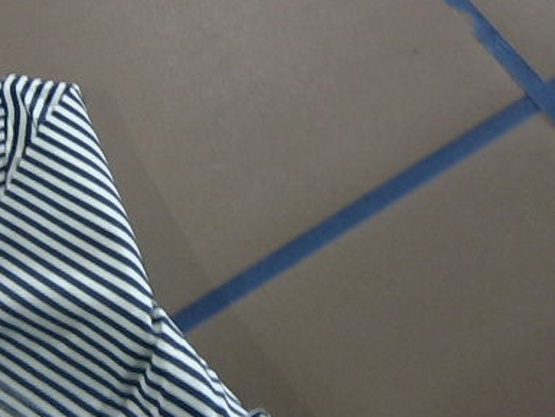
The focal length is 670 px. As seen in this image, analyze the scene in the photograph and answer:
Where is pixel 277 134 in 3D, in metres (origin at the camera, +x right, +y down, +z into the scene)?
(0.000, -0.035, 0.321)

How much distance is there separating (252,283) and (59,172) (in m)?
0.103

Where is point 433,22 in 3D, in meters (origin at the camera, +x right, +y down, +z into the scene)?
(0.077, -0.093, 0.333)

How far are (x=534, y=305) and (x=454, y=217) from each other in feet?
0.155

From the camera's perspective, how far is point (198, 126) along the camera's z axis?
1.065 ft

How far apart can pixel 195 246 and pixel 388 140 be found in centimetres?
10.2

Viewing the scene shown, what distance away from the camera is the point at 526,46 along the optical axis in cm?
32.5

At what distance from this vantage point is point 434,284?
0.965 ft

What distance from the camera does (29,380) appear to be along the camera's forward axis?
0.279 meters

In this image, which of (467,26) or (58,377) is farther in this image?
(467,26)

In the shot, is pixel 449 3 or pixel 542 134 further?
pixel 449 3

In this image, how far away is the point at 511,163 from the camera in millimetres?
308

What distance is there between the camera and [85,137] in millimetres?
311

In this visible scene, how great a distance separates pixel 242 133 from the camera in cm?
32.2

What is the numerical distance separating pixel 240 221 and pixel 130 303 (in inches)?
2.49

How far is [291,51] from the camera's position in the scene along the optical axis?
334mm

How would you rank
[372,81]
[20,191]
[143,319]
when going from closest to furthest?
1. [143,319]
2. [20,191]
3. [372,81]

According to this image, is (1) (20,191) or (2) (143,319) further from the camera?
(1) (20,191)

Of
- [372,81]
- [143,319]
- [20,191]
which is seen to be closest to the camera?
[143,319]

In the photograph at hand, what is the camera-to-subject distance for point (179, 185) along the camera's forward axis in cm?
31.6

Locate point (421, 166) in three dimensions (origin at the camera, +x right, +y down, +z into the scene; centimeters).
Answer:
(6.6, -1.9, 31.1)

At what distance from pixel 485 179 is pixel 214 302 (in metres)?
0.133

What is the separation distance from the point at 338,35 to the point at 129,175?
12.6 cm
